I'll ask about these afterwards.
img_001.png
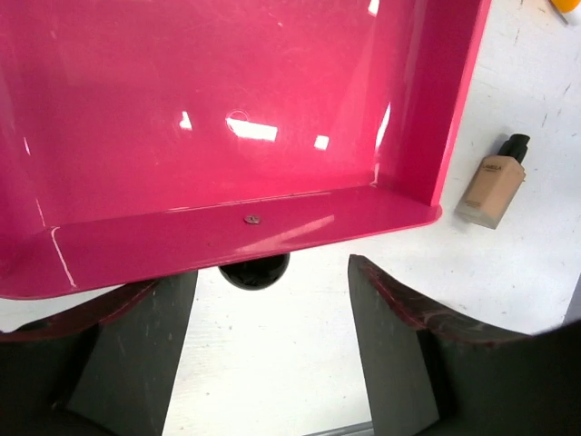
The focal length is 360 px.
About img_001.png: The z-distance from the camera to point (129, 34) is 12 cm.
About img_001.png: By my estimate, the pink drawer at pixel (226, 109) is 13 cm from the camera.
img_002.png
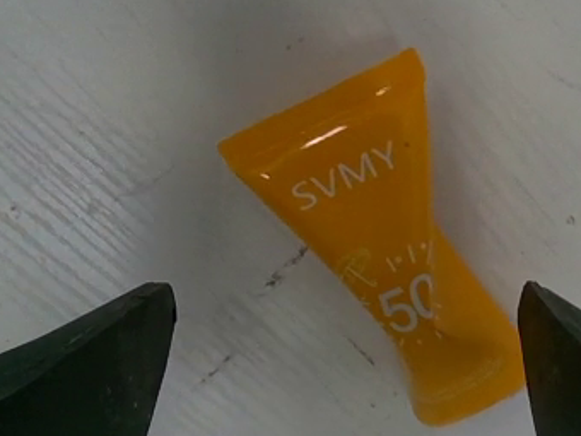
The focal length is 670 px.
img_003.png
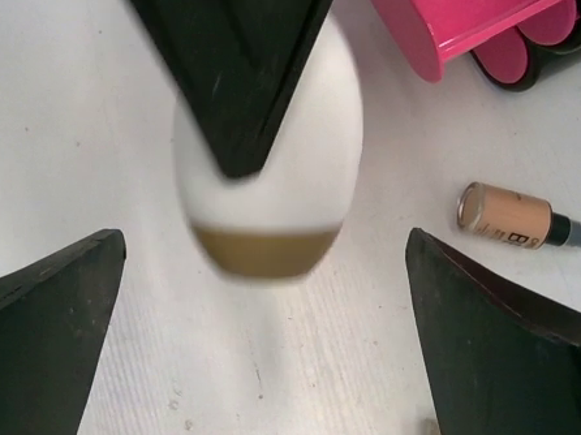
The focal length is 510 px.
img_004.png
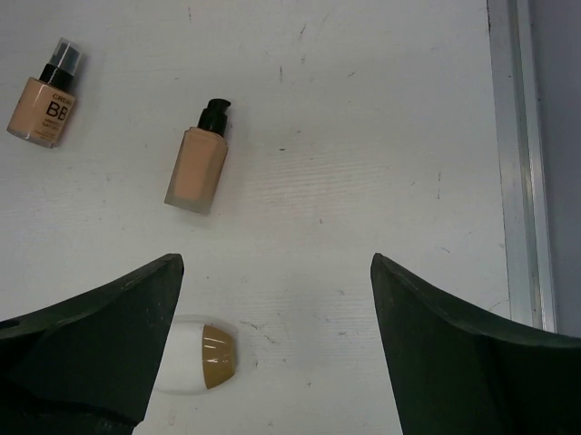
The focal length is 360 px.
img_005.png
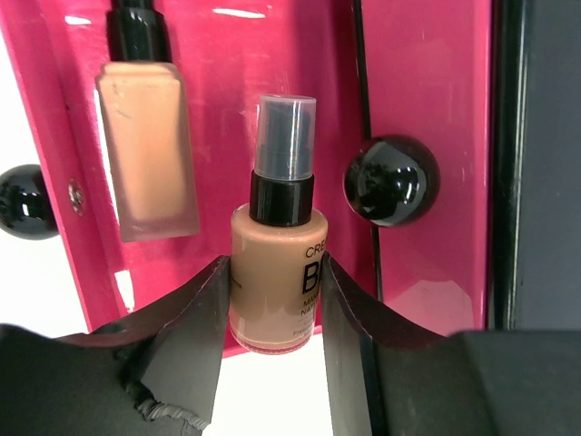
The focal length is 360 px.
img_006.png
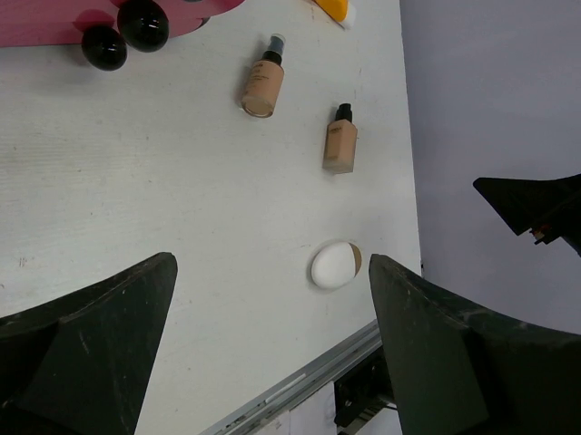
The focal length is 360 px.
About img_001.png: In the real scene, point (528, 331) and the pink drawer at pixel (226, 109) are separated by 56 cm, point to point.
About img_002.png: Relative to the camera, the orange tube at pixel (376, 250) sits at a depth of 14 cm.
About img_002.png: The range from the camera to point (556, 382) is 11 cm.
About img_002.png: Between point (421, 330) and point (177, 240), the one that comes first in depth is point (421, 330).
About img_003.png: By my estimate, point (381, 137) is 38 cm from the camera.
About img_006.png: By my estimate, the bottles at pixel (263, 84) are 38 cm from the camera.
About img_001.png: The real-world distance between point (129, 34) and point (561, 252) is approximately 57 cm.
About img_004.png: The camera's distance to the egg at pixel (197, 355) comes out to 30 cm.
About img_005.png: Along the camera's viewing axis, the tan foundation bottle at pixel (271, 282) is 12 cm out.
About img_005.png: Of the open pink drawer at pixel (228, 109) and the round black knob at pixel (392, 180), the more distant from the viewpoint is the open pink drawer.
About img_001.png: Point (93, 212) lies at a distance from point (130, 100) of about 4 cm.
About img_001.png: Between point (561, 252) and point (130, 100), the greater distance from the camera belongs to point (561, 252).
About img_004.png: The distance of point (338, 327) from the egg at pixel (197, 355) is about 13 cm.
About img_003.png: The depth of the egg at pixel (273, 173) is 16 cm.
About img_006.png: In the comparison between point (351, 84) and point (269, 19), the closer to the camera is point (269, 19).
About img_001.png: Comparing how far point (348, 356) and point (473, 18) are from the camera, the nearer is point (473, 18).
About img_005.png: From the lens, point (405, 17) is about 11 cm away.
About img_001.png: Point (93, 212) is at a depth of 13 cm.
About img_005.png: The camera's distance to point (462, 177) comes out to 11 cm.
